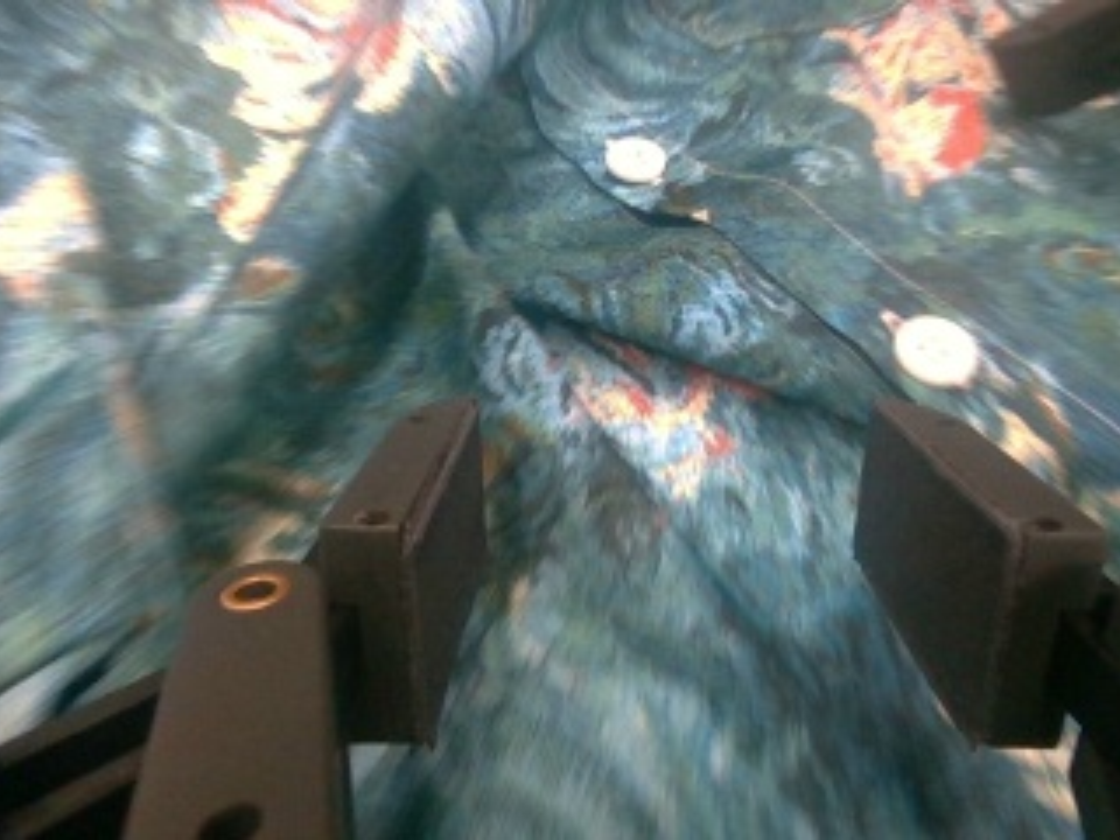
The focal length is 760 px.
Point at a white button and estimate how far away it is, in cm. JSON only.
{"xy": [936, 355], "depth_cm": 13.4}
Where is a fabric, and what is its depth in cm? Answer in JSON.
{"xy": [253, 218], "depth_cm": 14.8}
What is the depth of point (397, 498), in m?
0.072
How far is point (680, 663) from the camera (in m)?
0.114
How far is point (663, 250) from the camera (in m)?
0.151
